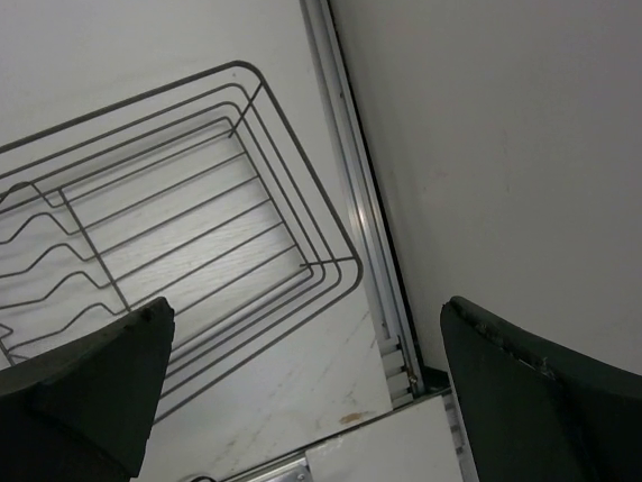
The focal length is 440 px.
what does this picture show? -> a wire rack sits on a pale, marked surface next to a long metal track and a plain light panel, with two dark gripper fingers in the foreground.
whats closer to the camera the surface at (1, 271) or the surface at (148, 76) -> The surface at (1, 271)
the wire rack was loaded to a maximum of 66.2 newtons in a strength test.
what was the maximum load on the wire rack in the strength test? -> 66.2 newtons
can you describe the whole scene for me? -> an empty-looking wire rack with wavy dividers rests on a whitish surface at the left, and a grooved metal strip runs diagonally beside it. a plain greyish panel fills the right side, and a white piece with a metal fitting is at the bottom. two dark gripper fingers poke in from the lower corners.
Between the surface at (205, 430) and the point at (356, 188), how far is it? -> 34 centimeters
what depth is the point at (356, 188) at -> 58 centimeters
